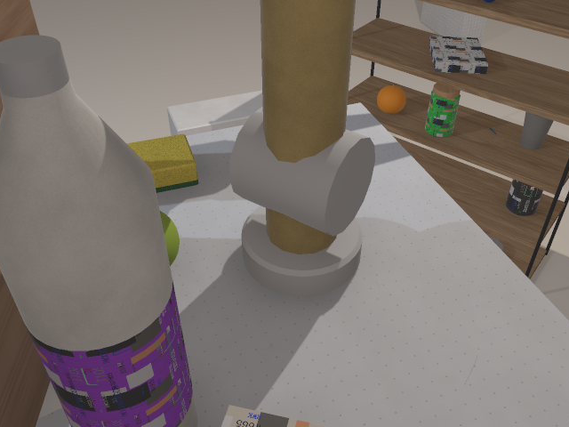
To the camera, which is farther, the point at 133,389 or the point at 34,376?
the point at 34,376

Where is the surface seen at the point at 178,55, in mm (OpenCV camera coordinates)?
(-512, -761, 2810)

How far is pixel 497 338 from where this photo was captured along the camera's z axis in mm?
518

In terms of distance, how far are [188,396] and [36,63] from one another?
260mm

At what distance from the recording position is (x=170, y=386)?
1.256ft

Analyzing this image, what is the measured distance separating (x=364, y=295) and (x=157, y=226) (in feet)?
0.952

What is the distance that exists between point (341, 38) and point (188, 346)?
0.291m

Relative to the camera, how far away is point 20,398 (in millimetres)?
431

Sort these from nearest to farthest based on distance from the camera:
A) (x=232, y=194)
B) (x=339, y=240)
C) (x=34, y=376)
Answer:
(x=34, y=376)
(x=339, y=240)
(x=232, y=194)

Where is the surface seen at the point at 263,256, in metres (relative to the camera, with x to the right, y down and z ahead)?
(-0.020, 0.041, 0.551)

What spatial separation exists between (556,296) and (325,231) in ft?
4.411

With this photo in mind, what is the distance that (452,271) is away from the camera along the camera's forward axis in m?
0.583

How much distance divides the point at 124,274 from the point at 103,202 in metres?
0.043

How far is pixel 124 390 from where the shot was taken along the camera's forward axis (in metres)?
0.353

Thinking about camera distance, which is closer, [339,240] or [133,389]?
[133,389]

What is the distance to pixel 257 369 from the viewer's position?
19.51 inches

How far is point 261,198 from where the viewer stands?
1.707ft

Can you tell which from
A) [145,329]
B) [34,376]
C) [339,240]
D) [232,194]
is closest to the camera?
[145,329]

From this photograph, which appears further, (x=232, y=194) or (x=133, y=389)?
(x=232, y=194)

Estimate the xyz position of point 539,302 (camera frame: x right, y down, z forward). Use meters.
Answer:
(0.246, 0.085, 0.551)

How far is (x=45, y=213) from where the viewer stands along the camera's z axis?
0.270 m

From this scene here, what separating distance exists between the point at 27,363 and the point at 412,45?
1.346 m

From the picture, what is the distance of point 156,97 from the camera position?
2.493 metres
